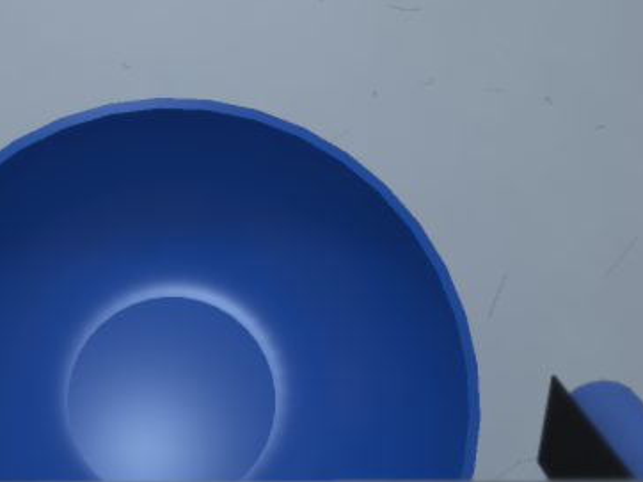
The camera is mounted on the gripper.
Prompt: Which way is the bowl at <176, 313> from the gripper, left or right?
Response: Left

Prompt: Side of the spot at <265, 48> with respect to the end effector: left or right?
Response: Right

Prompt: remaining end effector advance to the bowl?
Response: Approx. 132 mm

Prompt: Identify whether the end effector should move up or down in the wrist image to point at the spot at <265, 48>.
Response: Up

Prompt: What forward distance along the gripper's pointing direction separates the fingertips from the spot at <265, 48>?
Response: Approx. 190 mm

